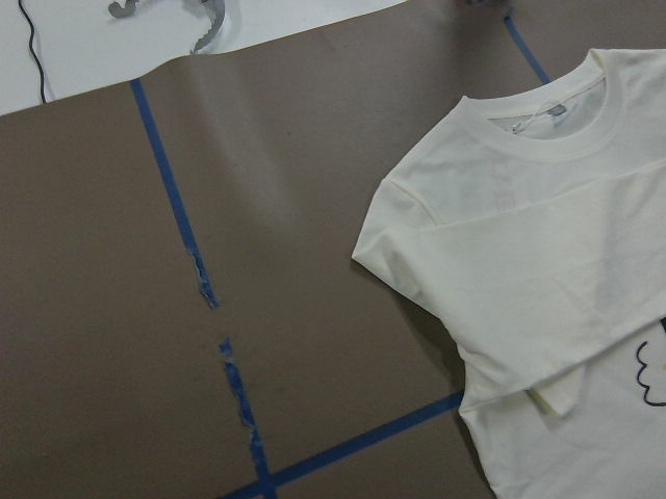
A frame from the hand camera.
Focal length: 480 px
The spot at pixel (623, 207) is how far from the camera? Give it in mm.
approximately 458 mm
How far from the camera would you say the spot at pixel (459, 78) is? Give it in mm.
approximately 505 mm
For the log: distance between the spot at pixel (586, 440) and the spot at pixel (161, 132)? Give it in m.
approximately 0.454 m
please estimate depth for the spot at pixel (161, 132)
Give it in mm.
approximately 460 mm
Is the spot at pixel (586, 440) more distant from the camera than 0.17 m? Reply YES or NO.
YES
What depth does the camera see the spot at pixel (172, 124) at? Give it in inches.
approximately 18.3 in
